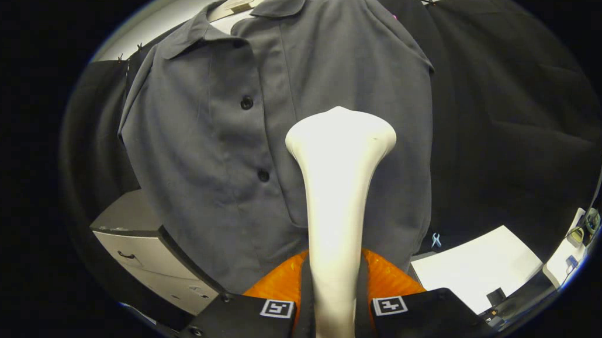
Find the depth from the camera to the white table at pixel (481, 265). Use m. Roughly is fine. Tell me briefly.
Its depth is about 0.39 metres.
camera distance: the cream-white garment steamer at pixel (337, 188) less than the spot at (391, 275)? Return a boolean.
False
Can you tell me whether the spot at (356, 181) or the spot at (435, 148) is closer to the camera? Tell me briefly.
Should be the spot at (356, 181).
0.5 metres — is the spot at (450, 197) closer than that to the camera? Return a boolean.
False
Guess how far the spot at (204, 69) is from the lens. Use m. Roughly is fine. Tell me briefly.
0.20 metres.
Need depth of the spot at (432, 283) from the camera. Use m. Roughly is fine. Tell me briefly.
It's 0.44 metres away.
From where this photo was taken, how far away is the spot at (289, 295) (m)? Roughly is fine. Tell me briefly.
Around 0.08 metres.
